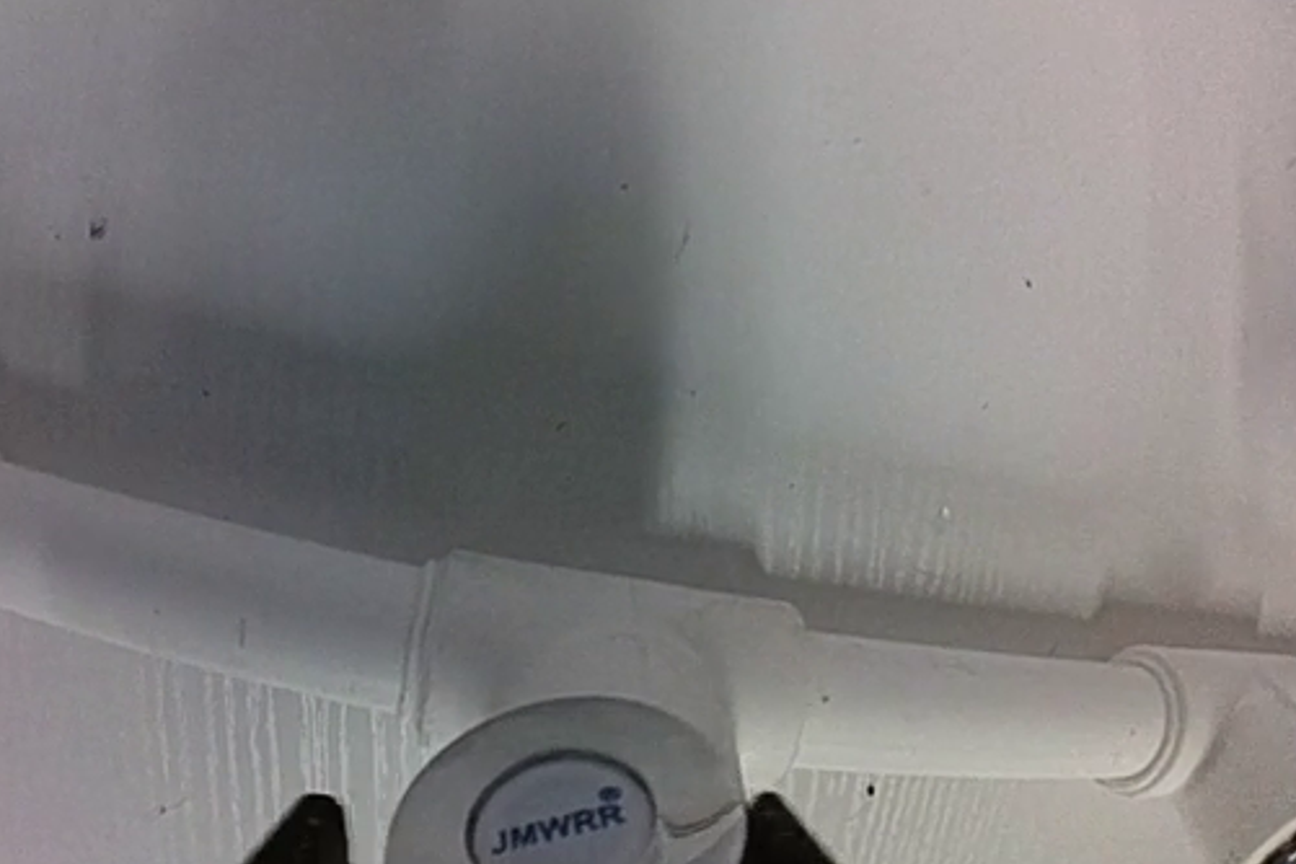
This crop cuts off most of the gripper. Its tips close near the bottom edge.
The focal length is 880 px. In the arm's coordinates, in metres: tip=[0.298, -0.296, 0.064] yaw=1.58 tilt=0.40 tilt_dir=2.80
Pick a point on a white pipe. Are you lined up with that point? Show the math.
White pipe: at (239, 601)
Where the gripper would land: (524, 712)
Offset right in the image: about -0.044 m
Offset up in the image: about 0.015 m
Image right, in the arm's axes = (cos(yaw), sin(yaw)) = (cos(1.58), sin(1.58)) = (-0.009, 1.000)
Image up, in the arm's axes = (-sin(yaw), cos(yaw)) = (-1.000, -0.009)
Move = offset right * image right + offset up * image up = -0.044 * (-0.009, 1.000) + 0.015 * (-1.000, -0.009) = (-0.015, -0.044) m
Target = tip + move = (0.298, -0.296) + (-0.015, -0.044) = (0.283, -0.340) m
Length of the move = sqrt((-0.015)^2 + (-0.044)^2) = 0.046 m
Lined up (within 0.02 m)? 0.046 >= 0.02, so no
